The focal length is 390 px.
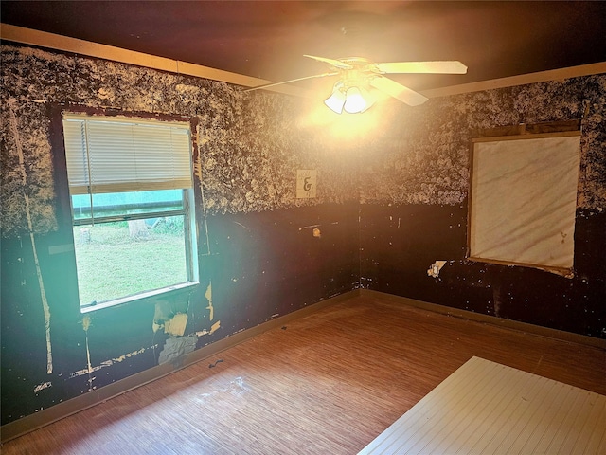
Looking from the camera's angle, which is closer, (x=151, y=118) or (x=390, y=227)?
(x=151, y=118)

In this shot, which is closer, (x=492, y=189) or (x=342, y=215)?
(x=492, y=189)

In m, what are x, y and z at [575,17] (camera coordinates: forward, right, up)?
(2.15, 1.51, 1.16)

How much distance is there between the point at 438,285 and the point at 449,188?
3.50 ft

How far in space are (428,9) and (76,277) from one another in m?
2.62

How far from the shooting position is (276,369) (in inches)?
122

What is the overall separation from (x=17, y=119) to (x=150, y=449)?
2.04 m

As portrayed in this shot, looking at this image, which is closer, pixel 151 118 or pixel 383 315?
pixel 151 118

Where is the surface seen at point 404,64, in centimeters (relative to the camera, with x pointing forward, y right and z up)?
(214, 56, 89)

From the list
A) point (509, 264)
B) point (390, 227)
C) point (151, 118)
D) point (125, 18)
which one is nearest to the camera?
point (125, 18)

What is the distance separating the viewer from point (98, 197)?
2.62 m

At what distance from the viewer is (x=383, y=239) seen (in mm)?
4617

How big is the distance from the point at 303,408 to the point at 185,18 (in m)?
2.46

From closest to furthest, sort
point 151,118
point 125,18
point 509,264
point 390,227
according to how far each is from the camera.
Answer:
point 125,18
point 151,118
point 509,264
point 390,227

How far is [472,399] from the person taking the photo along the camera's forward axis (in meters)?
2.61

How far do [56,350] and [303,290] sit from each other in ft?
7.79

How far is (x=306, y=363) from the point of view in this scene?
10.5 feet

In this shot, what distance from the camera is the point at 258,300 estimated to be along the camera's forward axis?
376cm

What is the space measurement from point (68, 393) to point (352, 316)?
105 inches

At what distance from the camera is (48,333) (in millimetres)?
2438

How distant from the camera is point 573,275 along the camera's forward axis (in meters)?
3.41

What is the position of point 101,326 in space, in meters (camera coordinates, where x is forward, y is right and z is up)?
(2.66, -1.38, -0.68)

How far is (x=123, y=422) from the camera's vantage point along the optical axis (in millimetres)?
2465
